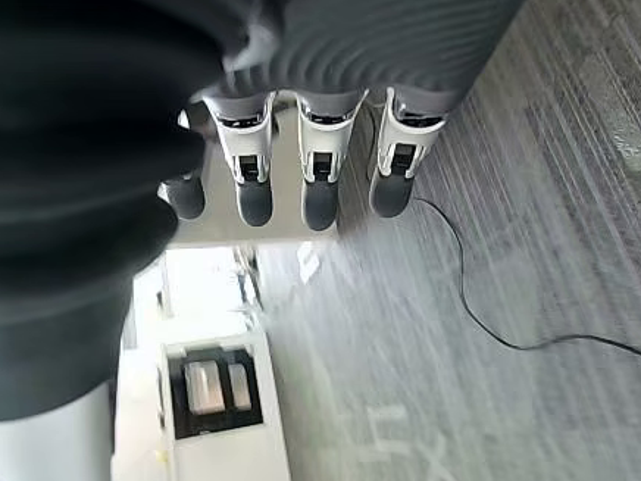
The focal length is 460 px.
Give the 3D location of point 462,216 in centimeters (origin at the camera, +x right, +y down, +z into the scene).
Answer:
(35.7, -5.5, 121.6)

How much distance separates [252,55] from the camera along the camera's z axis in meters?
0.073

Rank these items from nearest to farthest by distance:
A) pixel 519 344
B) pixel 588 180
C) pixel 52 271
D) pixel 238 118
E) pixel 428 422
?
1. pixel 52 271
2. pixel 238 118
3. pixel 588 180
4. pixel 519 344
5. pixel 428 422

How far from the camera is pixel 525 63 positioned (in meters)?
1.006

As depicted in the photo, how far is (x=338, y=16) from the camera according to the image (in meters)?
0.073

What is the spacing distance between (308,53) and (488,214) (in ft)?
3.677

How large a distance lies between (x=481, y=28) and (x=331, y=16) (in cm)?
2.8

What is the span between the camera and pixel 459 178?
3.984 ft

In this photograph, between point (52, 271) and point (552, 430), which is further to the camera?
point (552, 430)

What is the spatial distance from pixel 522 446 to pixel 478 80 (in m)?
0.842

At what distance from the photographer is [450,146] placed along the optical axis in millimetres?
1239

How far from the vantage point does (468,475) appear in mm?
1254

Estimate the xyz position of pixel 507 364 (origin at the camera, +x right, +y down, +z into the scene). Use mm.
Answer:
(430, 289, 1093)

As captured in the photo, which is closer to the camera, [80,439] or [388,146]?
[80,439]

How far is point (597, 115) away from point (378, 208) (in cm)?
83.5

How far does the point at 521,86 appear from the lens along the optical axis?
3.336 ft

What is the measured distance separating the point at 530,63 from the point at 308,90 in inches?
41.18

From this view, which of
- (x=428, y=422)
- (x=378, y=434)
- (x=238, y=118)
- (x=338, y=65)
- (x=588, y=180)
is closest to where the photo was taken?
(x=338, y=65)

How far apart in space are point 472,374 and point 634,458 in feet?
1.359

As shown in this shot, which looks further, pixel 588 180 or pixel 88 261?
pixel 588 180

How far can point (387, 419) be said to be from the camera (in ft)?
5.439

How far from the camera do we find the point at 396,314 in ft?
5.085

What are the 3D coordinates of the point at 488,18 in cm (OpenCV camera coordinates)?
(2.7, -3.6, 8.2)
